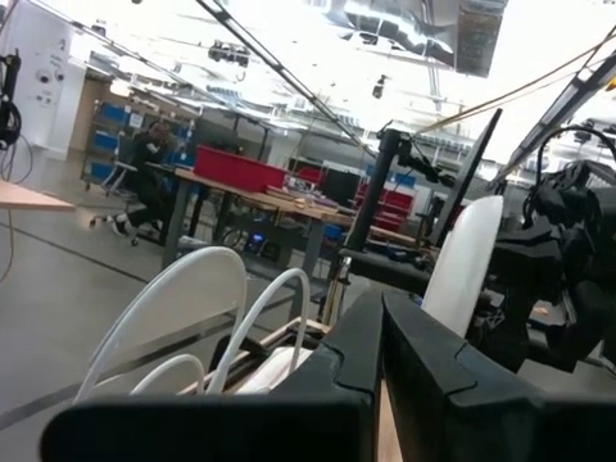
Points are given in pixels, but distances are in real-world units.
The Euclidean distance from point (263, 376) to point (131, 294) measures 2.93 metres.
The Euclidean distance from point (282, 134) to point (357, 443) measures 5.37 metres.
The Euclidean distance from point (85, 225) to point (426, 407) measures 5.28 metres.
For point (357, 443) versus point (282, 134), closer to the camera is point (357, 443).
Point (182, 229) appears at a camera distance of 3.35 metres.
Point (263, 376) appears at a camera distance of 0.59 metres.
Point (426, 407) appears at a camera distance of 0.07 metres.
